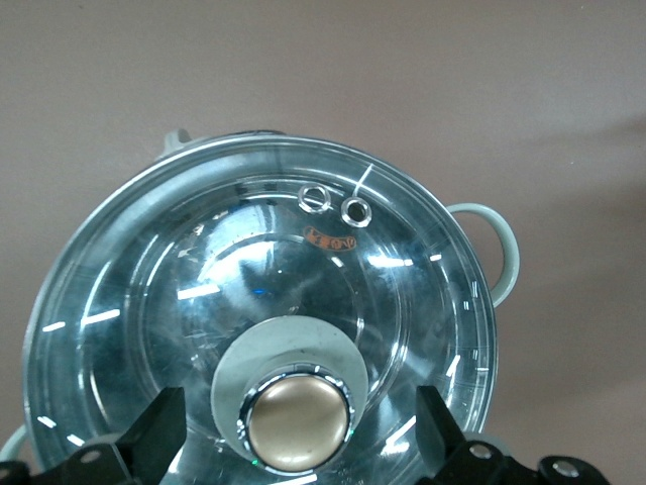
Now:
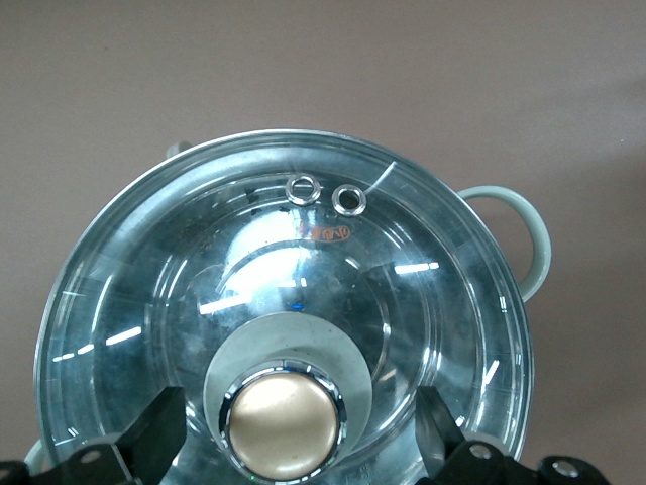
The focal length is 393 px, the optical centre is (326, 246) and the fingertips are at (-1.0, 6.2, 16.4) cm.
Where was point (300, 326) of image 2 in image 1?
[308, 330]
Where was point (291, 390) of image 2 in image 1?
[307, 391]
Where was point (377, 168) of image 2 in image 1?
[381, 182]
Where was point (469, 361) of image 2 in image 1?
[439, 356]
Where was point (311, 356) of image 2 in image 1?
[317, 357]
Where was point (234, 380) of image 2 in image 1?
[250, 381]
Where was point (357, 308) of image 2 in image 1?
[334, 303]
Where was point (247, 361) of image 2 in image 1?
[257, 360]
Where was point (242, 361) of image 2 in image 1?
[251, 360]
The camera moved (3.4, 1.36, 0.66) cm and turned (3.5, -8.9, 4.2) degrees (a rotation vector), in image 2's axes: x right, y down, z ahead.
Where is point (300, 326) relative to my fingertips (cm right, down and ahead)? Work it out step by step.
Same point in image 1: (308, 330)
Lens distortion: small
With the camera's turn undone = (308, 330) rotated by (-3.5, 8.9, -4.2) degrees = (377, 355)
Shift in x = 377 - 300 = 77 px
Pixels from centre = 377 - 326 = 51 px
Depth = (focal length × move right - pixels from centre × move ahead) / shift = (393 × 3.4 - 51 × 0.66) / 77 = (1336.2 - 33.66) / 77 = 1302.54 / 77 = 16.9 cm
Right of the camera = (x - centre x) × depth / focal length = (300 - 326) × 16.9 / 393 = -1.1 cm
Down from the camera = (y - centre y) × depth / focal length = (326 - 246) × 16.9 / 393 = 3.4 cm
Offset = (right, down, depth) - fingertips = (-1.1, 3.4, 16.9) - (-1.0, 6.2, 16.4) = (-0.1, -2.8, 0.5) cm
Between the fingers? no
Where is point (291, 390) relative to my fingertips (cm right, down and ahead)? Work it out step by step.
Same point in image 1: (307, 391)
Lens distortion: small
With the camera's turn undone = (307, 391) rotated by (-3.5, 8.9, -4.2) degrees = (380, 419)
Shift in x = 380 - 291 = 89 px
Pixels from centre = 380 - 326 = 54 px
Depth = (focal length × move right - pixels from centre × move ahead) / shift = (393 × 3.4 - 54 × 0.66) / 89 = (1336.2 - 35.64) / 89 = 1300.56 / 89 = 14.6 cm
Right of the camera = (x - centre x) × depth / focal length = (291 - 326) × 14.6 / 393 = -1.3 cm
Down from the camera = (y - centre y) × depth / focal length = (390 - 246) × 14.6 / 393 = 5.3 cm
Offset = (right, down, depth) - fingertips = (-1.3, 5.3, 14.6) - (-1.0, 6.2, 16.4) = (-0.3, -0.9, -1.8) cm
Between the fingers? maybe
